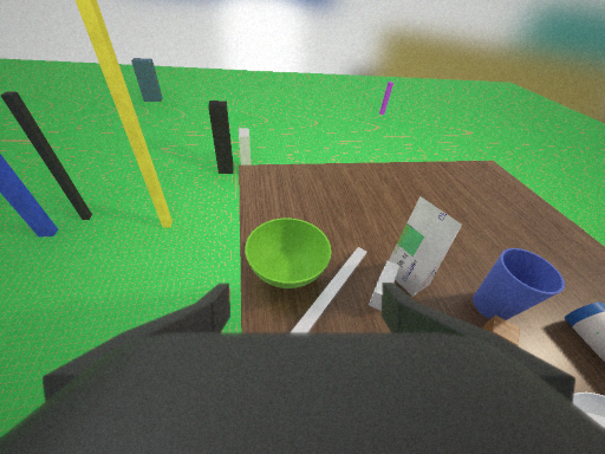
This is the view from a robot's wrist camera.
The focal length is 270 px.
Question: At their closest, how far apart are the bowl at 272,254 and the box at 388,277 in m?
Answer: 0.080

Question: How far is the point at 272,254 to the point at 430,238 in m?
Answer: 0.257

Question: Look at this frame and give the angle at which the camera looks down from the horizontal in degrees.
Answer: 44

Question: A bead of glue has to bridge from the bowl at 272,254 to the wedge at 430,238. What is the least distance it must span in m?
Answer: 0.106

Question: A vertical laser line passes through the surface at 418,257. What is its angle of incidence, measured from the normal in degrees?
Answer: 90

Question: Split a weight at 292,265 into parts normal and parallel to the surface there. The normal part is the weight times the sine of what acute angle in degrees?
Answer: 90

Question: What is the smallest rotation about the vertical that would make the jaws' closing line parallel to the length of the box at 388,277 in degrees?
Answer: 62

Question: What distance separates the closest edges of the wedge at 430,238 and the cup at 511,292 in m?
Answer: 0.070

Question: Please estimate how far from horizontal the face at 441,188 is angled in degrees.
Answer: 0

